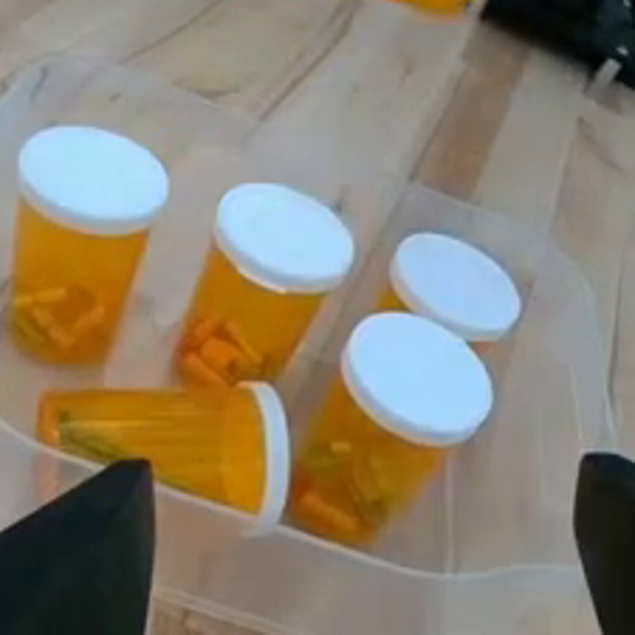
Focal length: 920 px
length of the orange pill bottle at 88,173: 3.0 inches
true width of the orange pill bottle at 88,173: 1.5 inches
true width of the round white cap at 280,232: 1.7 inches
